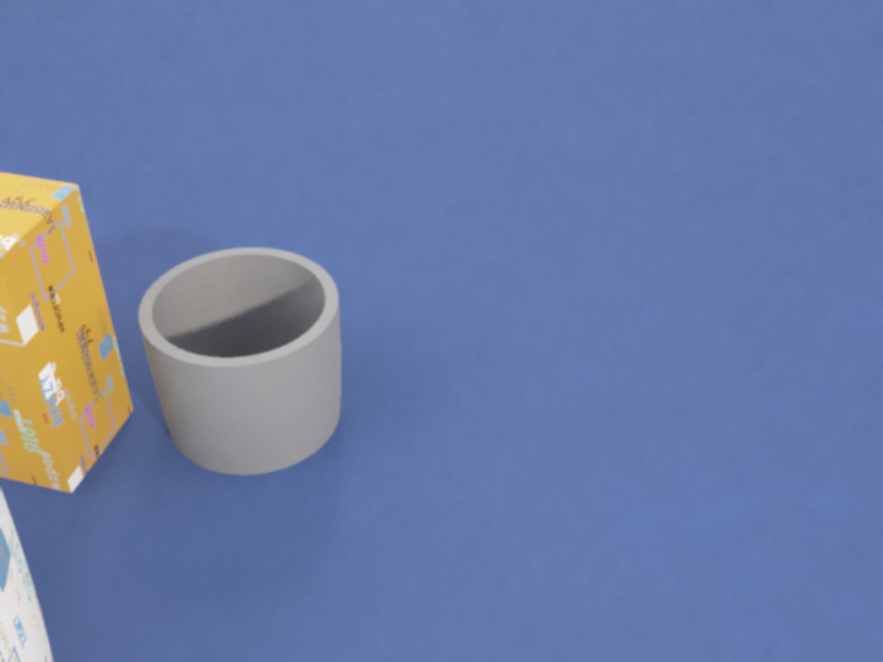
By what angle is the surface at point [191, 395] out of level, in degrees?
89 degrees
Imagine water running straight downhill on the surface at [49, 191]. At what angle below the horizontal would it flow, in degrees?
0 degrees
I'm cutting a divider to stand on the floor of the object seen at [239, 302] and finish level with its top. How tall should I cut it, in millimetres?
46 mm
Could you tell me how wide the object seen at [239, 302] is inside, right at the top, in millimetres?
55 mm
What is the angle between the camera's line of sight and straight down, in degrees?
51 degrees
